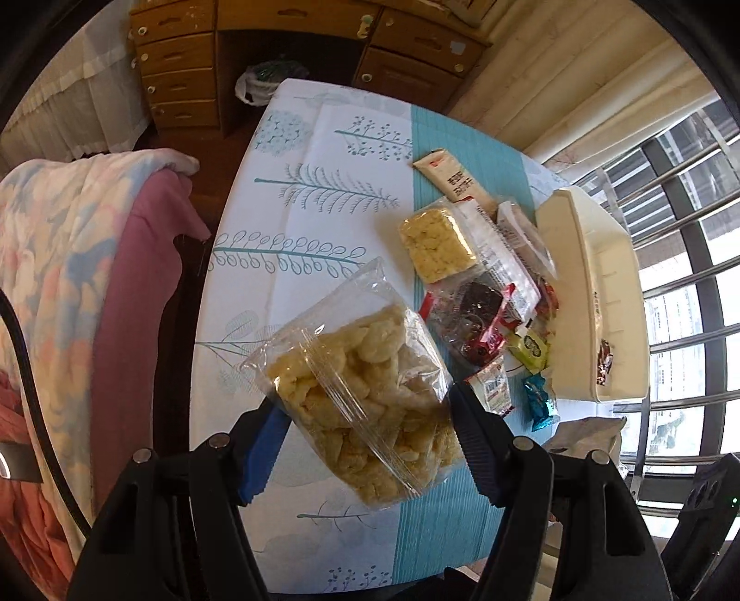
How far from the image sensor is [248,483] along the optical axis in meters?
0.06

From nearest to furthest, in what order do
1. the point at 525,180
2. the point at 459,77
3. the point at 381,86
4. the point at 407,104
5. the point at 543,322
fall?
the point at 543,322 < the point at 407,104 < the point at 525,180 < the point at 459,77 < the point at 381,86

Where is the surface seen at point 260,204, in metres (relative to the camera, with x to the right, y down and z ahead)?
(-0.111, -0.113, 0.264)

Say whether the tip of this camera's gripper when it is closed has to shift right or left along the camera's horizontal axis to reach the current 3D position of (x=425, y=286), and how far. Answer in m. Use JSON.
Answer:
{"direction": "right", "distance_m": 0.058}

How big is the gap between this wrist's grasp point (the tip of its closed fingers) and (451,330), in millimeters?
169

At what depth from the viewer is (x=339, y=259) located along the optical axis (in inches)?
10.88

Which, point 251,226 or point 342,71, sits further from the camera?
point 342,71

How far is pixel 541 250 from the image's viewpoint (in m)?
0.28

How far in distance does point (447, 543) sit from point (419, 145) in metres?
0.52

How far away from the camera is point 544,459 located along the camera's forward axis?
0.06 meters

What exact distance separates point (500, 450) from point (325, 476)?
0.679ft

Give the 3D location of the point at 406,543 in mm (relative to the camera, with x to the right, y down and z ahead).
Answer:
(41, 247, 231)

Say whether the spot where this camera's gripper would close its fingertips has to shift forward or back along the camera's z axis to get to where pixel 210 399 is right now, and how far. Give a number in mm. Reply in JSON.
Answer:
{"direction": "forward", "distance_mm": 84}

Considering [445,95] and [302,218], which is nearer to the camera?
[302,218]

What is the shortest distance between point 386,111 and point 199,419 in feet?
1.50

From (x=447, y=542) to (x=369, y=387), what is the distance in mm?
297

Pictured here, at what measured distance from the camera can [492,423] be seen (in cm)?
8.3

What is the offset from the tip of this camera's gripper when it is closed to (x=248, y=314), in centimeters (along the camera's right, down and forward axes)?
(-10.8, -3.4, 11.0)

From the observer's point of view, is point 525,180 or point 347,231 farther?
point 525,180

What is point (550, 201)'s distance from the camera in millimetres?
350

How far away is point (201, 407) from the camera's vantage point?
0.690 ft

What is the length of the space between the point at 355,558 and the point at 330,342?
0.888 ft

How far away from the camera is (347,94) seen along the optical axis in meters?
0.34

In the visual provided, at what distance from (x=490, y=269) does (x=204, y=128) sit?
49.11 inches

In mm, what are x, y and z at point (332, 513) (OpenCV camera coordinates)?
(-34, 190, 220)

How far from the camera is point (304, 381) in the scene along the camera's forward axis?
0.09 metres

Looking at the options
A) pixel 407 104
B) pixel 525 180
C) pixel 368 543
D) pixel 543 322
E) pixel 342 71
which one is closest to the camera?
pixel 368 543
